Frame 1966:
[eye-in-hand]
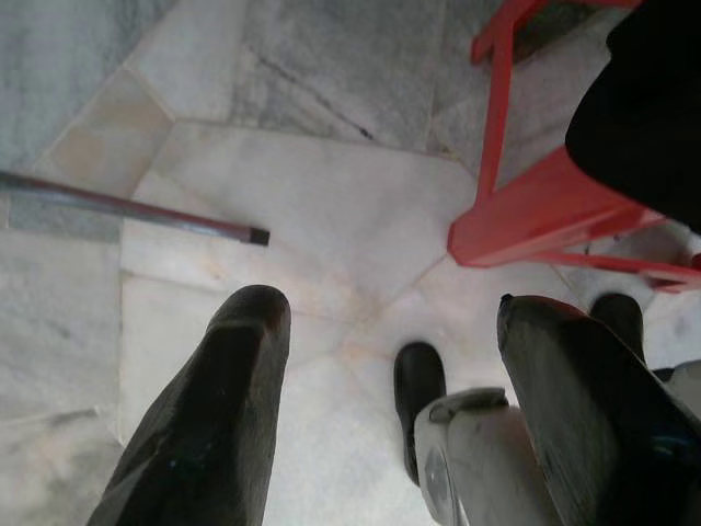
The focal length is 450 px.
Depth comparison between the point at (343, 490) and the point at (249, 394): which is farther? It would be the point at (343, 490).
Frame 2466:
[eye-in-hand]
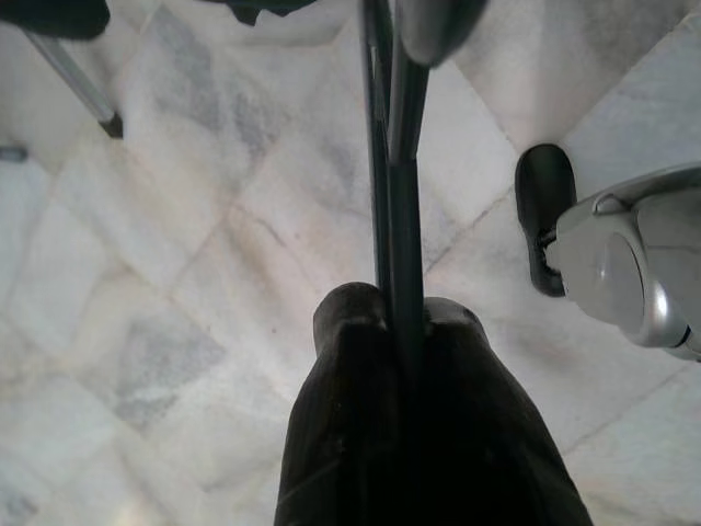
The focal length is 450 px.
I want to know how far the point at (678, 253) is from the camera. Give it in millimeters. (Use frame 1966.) Looks like 629 mm.
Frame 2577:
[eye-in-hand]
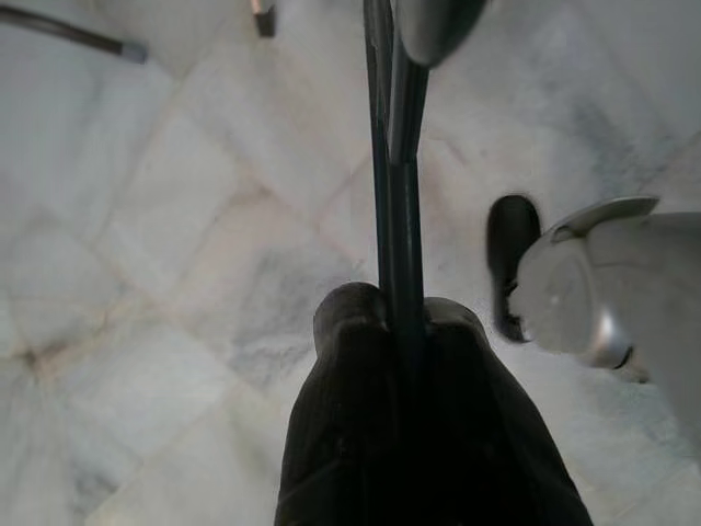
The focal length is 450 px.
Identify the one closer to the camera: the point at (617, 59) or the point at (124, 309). The point at (617, 59) is nearer the lens.
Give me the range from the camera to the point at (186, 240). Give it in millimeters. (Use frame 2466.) About 703 mm.
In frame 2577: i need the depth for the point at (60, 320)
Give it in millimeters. Approximately 709 mm.
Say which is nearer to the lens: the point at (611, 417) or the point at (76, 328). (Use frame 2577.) The point at (611, 417) is nearer the lens.
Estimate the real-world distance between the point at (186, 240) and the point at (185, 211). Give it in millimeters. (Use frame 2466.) My estimate is 45 mm.
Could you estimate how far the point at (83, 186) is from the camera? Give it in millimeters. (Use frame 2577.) I'd say 673 mm.
